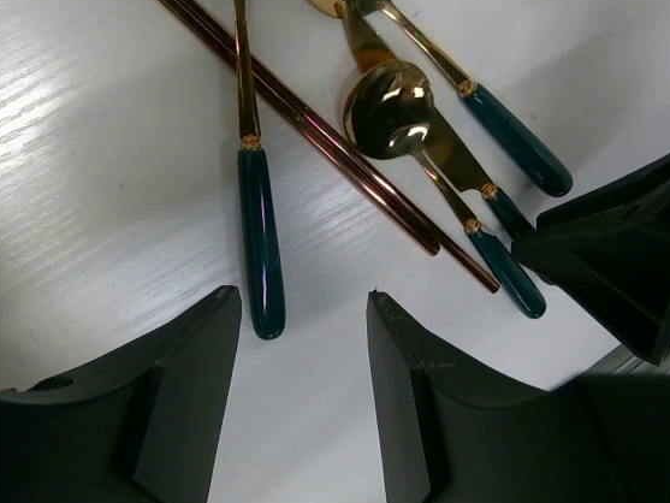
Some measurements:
1. Quick check: how far is point (468, 219) from point (550, 332)? Measure in m.
0.116 m
2. Depth comparison between point (95, 218) and point (468, 219): which is farther?
point (468, 219)
3. Is it more than 0.4 m from the camera to point (342, 318)? (yes/no)
no
4. Tell me which of point (550, 332) and point (37, 105) sits nearer to the lens.
point (37, 105)
5. Work out how far point (5, 266) is from the camera's viewpoint. Measure in m.
0.161 m
6. Looking at this photo, what's the depth of point (510, 265)? Measure in m.
0.256 m
7. Please estimate how far point (95, 218) lies from point (342, 318). Measure in m.
0.118 m
